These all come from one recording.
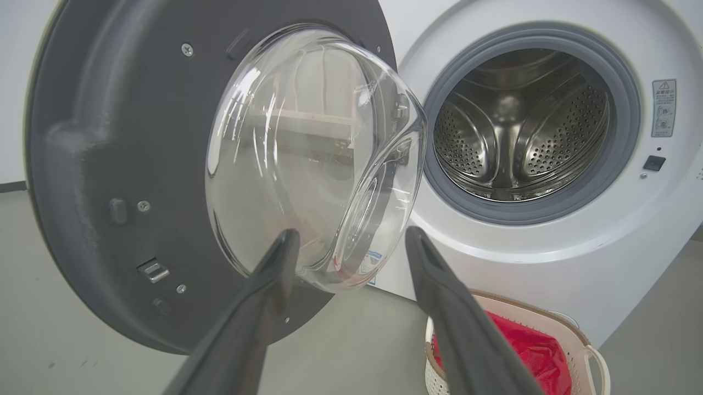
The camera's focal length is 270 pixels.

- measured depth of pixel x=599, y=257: 44.9 cm
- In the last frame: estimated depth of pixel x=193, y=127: 18.5 cm
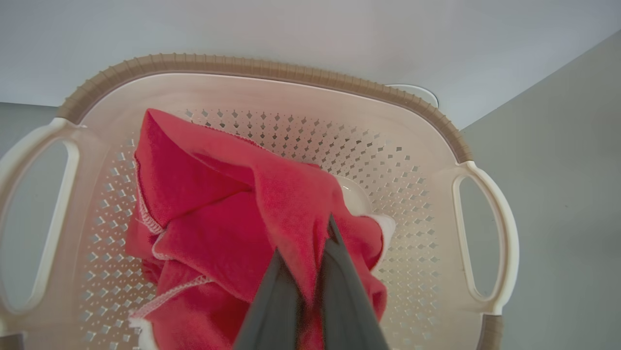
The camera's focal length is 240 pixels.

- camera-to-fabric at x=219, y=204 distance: 14.5 cm
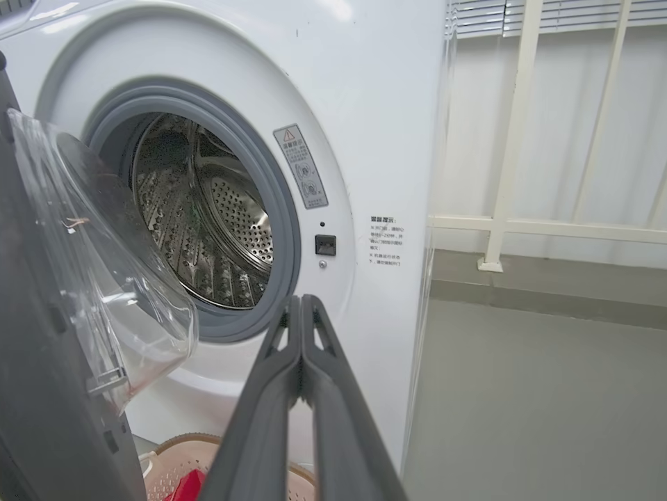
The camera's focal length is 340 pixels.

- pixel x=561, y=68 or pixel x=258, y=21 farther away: pixel x=561, y=68
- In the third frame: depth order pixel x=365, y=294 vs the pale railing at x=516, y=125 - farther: the pale railing at x=516, y=125
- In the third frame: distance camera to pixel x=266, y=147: 32.9 cm
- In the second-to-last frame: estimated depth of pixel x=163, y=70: 17.2 cm
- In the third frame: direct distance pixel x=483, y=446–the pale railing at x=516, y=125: 76.7 cm
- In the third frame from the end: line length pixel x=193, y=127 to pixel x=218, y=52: 5.5 cm
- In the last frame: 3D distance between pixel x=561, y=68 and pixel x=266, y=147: 97.7 cm
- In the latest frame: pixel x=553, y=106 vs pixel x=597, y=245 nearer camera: pixel x=553, y=106
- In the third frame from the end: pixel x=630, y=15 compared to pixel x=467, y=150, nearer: pixel x=630, y=15
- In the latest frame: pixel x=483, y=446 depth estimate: 64.6 cm
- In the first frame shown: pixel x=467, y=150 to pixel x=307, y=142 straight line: 68.3 cm
